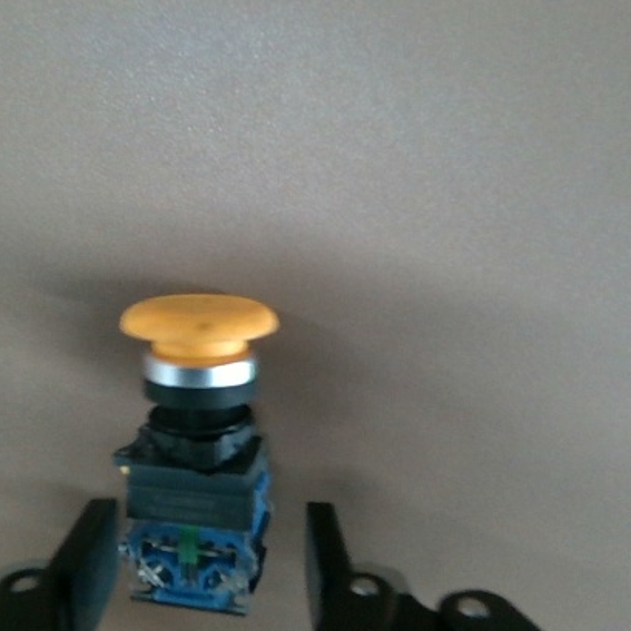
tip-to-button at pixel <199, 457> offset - Left: 0.3 cm, up: 2.7 cm, back: 1.4 cm
